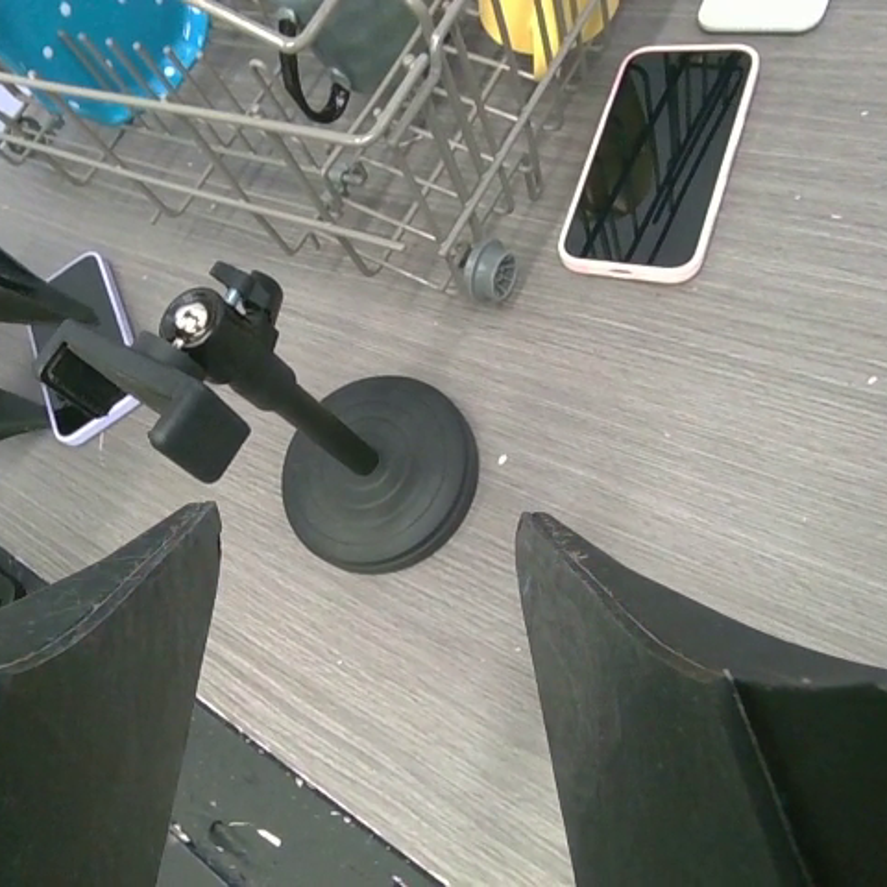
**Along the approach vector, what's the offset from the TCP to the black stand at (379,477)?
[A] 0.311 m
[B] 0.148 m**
[B] 0.148 m

